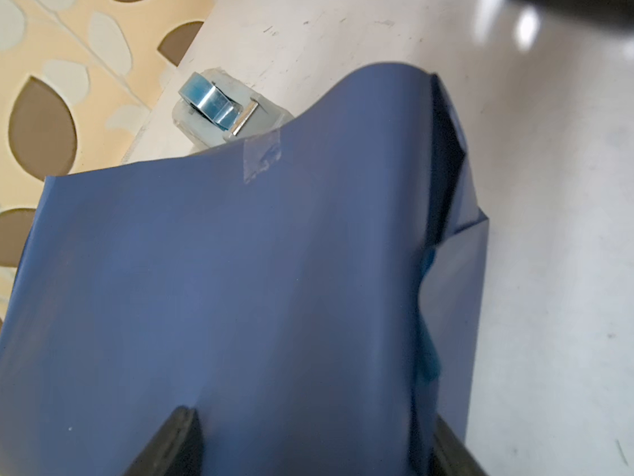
Find the depth of the spot at <631, 300>. Report lengths in millimetres.
Answer:
124 millimetres.
Distance from the grey-white tape dispenser near <224, 111> to the spot at <217, 223>? Report lengths in millimetres.
Answer:
158 millimetres.
hey which is further back, the grey-white tape dispenser near <224, 111> or the spot at <217, 223>
Answer:
The grey-white tape dispenser near <224, 111>.
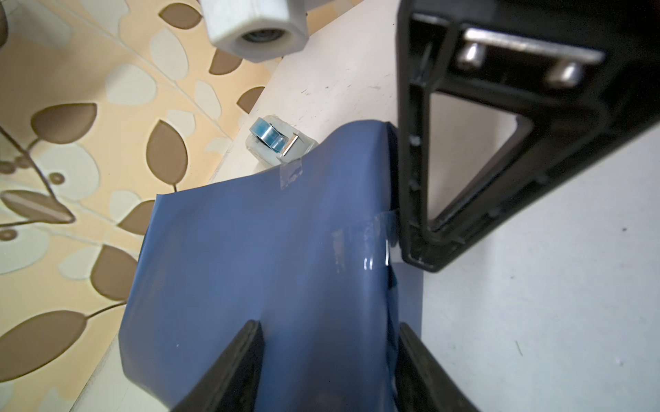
Find the depth of the taped paper near <250, 268>. Report lengths in millimetres.
Answer:
127 millimetres.
Distance from the taped paper near <250, 268> to the spot at <596, 56>? Report lengths in millimetres.
Answer:
142 millimetres.
hey which is further back, the table near <536, 321> or the spot at <596, 56>
Answer:
The table near <536, 321>.
